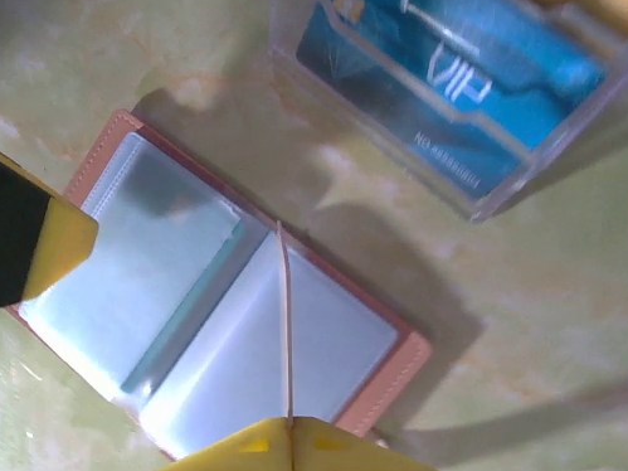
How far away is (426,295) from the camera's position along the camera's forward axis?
7.34 inches

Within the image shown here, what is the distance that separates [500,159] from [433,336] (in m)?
0.069

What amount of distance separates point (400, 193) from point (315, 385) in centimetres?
7.9

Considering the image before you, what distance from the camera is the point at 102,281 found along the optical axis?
197mm

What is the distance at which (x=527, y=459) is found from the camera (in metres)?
0.180

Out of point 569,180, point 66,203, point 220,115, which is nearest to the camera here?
point 66,203

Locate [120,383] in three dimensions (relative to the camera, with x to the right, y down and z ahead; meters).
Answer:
(-0.079, 0.061, 0.194)

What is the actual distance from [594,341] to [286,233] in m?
0.118

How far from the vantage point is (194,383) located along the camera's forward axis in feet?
0.619

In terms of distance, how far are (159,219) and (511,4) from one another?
0.140 m

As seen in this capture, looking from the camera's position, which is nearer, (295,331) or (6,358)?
(295,331)

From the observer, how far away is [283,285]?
0.183m

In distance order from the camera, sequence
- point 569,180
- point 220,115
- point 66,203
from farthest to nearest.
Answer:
point 220,115 → point 569,180 → point 66,203

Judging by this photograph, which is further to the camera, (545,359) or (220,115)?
(220,115)

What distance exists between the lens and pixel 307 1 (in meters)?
0.175

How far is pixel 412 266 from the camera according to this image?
0.614 feet

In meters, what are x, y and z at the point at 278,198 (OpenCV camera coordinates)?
(-0.014, -0.015, 0.196)

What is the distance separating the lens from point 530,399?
0.180m

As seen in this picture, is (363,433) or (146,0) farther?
(146,0)

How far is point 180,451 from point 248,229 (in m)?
0.093

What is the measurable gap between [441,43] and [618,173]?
0.080 metres

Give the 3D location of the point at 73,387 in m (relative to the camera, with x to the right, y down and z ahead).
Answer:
(-0.108, 0.068, 0.211)

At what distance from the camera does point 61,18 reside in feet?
0.697
